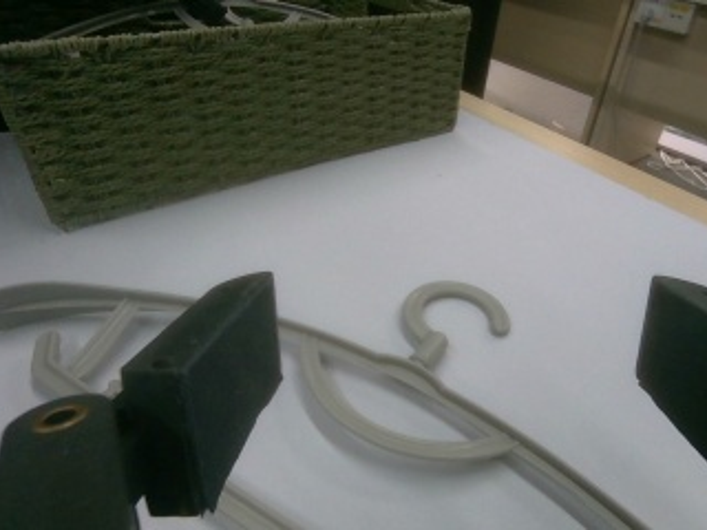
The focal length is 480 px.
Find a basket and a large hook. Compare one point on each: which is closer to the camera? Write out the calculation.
Basket: pixel (155, 115), depth ≈ 32.7 cm
Large hook: pixel (429, 341), depth ≈ 26.5 cm
Compare the depths: 26.5 < 32.7
Closer to the camera: large hook
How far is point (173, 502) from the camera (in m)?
0.067
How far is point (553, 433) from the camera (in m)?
0.234
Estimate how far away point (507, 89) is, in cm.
244.2
